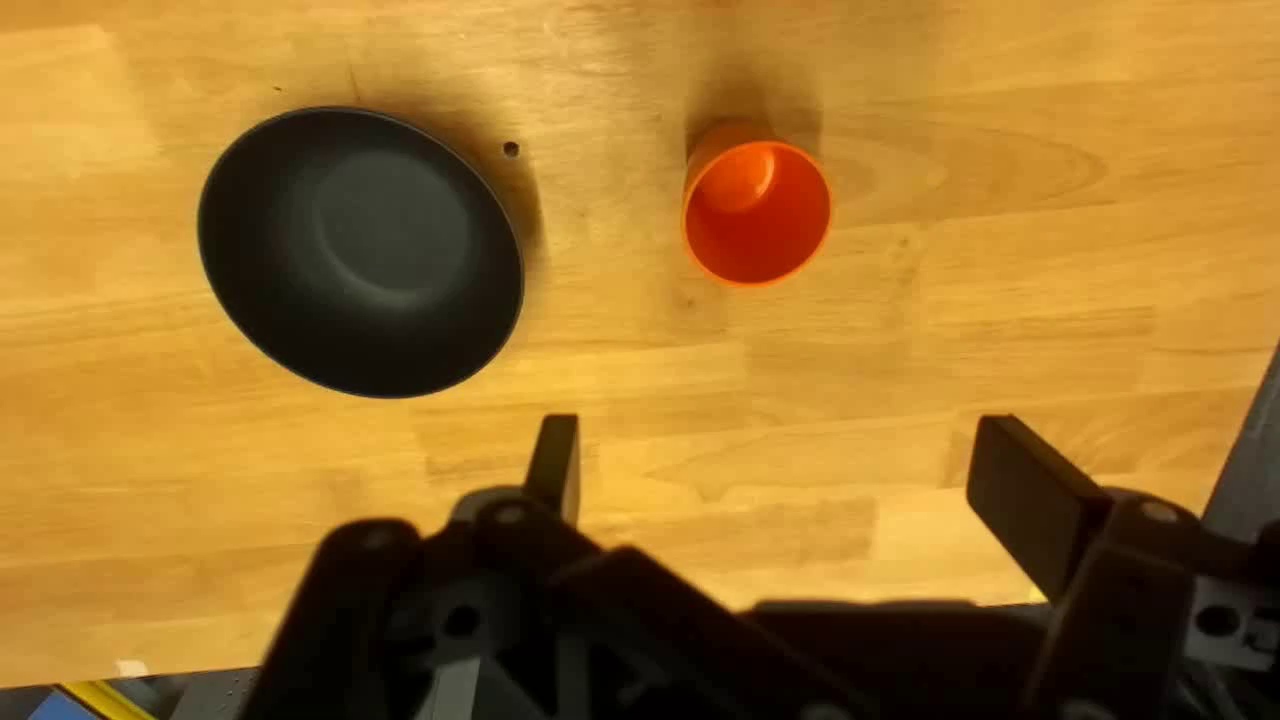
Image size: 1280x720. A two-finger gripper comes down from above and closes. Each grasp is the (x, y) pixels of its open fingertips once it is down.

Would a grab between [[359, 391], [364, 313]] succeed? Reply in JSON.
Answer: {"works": true}

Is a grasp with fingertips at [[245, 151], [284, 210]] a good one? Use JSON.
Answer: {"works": false, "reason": "too_narrow"}

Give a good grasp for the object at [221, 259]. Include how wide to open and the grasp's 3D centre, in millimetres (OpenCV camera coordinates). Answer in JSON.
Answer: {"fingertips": [[196, 150], [322, 209]], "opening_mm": 67, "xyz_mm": [-207, -100, 398]}

